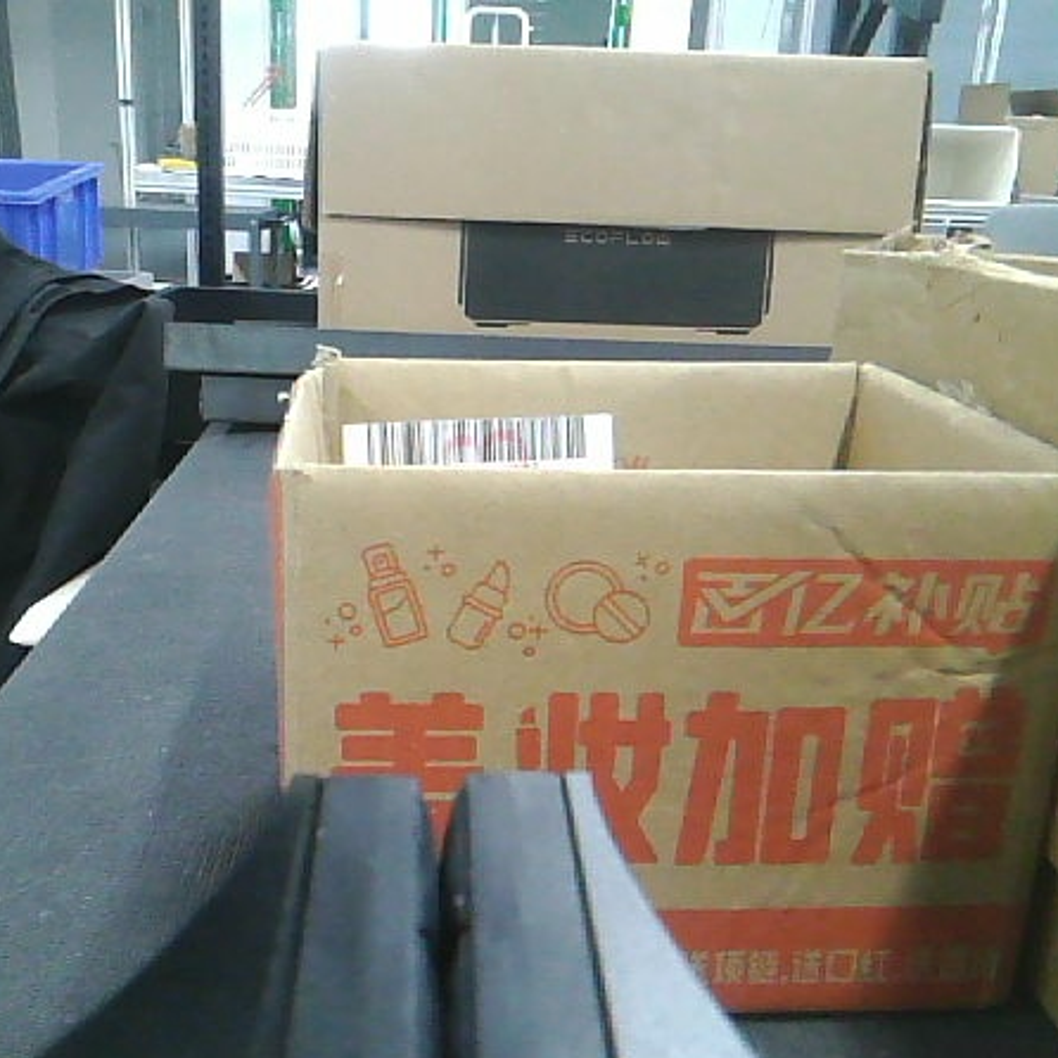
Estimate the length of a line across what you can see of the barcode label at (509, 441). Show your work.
Physical size ~ 9.9 cm
Edge pixels: (342, 441), (613, 441)
Size in the image = 613 - 342 = 271 px
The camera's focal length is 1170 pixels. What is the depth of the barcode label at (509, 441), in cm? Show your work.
Depth = focal length * physical size / size in the image = 1170 * 9.9 / 271 = 42.7 cm
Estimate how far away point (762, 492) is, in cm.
28.3
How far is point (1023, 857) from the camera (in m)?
0.317
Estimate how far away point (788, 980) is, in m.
0.326
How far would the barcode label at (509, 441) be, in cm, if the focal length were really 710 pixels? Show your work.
Depth = focal length * physical size / size in the image = 710 * 9.9 / 271 = 25.9 cm
